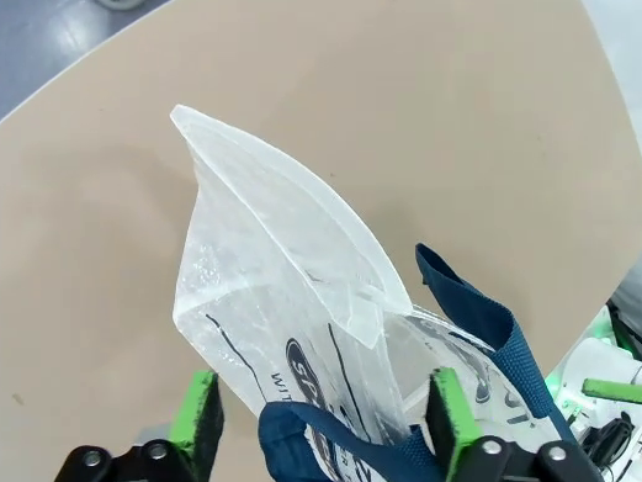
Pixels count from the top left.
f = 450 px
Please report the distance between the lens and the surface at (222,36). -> Its depth is about 13.8 inches.
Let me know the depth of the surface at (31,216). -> That's 12.3 inches.
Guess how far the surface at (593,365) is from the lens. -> It's roughly 26.9 inches from the lens.
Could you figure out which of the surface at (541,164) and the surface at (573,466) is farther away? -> The surface at (541,164) sits farther back.
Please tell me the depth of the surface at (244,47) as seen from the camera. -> 14.1 inches from the camera.
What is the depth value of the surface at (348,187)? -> Maybe 15.8 inches.
